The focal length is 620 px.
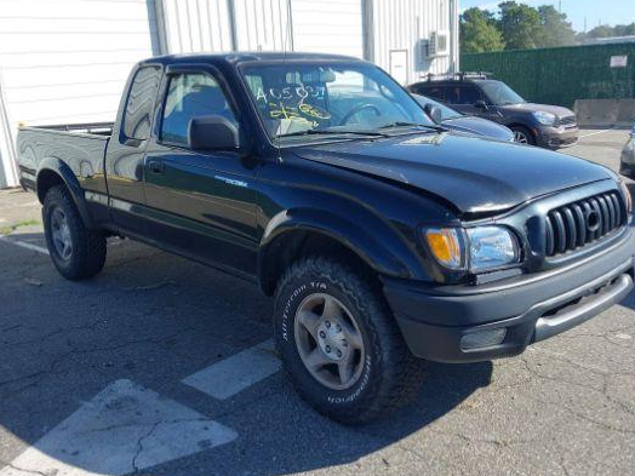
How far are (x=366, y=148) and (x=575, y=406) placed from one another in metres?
1.77

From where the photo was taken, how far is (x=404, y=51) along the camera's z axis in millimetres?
18131

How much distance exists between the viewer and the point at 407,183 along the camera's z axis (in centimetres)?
291

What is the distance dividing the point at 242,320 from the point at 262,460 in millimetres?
1768

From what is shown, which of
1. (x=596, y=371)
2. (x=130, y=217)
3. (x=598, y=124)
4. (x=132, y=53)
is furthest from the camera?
(x=598, y=124)

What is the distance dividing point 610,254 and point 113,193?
3516 mm

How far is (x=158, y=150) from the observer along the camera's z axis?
4.26 metres

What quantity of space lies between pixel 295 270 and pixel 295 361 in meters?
0.50

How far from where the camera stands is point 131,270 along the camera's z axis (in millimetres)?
5830

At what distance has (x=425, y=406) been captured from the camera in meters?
3.35

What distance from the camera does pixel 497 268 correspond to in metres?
2.74

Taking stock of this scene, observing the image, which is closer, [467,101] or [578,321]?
[578,321]

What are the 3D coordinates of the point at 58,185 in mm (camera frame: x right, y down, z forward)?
(-2382, -480, 5593)

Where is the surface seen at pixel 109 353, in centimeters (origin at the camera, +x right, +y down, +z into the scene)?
(-139, 77, 407)

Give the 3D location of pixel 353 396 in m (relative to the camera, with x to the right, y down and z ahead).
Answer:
(0.18, 0.78, 3.05)

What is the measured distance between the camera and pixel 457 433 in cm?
310

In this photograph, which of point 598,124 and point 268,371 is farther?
point 598,124

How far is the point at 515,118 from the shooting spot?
1180 cm

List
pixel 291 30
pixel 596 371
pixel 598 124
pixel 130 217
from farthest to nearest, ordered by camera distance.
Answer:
pixel 598 124 → pixel 291 30 → pixel 130 217 → pixel 596 371

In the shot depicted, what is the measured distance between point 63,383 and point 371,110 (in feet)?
8.61

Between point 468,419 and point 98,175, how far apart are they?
3.39 metres

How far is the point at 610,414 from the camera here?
10.5 ft

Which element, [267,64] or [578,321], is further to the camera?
[267,64]
